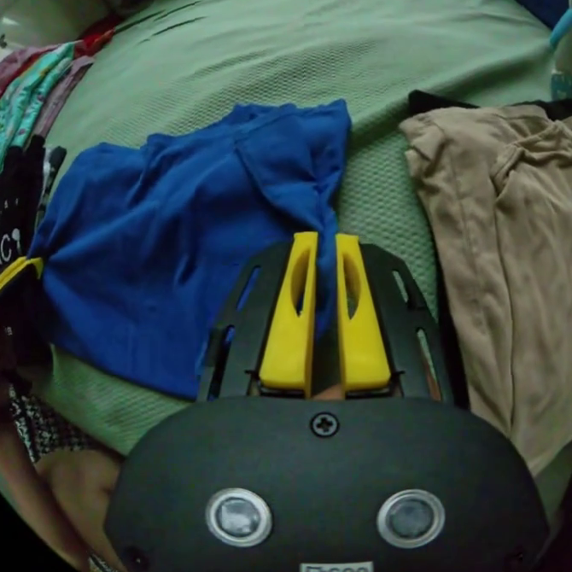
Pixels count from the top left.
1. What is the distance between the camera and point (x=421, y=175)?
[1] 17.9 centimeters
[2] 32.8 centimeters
1
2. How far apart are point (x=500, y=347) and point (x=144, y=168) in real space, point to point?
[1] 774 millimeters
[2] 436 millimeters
2
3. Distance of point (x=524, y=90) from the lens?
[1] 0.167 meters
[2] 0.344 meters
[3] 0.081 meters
1
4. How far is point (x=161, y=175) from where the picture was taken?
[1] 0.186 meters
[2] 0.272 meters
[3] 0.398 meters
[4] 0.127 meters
2
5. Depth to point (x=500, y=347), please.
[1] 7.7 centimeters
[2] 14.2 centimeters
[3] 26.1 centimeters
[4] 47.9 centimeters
2
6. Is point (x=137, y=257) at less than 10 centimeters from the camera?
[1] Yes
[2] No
2
